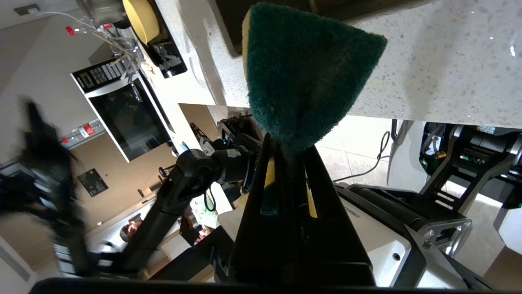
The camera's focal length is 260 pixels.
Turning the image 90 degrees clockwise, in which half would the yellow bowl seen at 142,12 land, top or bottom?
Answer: top
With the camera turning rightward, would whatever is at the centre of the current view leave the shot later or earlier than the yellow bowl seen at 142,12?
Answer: later
